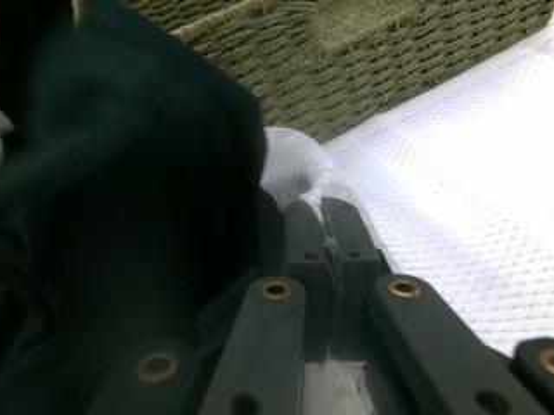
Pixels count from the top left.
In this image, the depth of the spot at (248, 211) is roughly 0.12 m.
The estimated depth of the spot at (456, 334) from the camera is 0.06 m.
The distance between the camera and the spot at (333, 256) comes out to 0.09 m.
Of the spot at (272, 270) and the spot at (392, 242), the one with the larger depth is the spot at (392, 242).
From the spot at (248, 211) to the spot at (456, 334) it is 0.07 m.
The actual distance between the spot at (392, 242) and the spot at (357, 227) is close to 0.14 m.
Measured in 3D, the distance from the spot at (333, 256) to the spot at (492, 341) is 0.13 m.
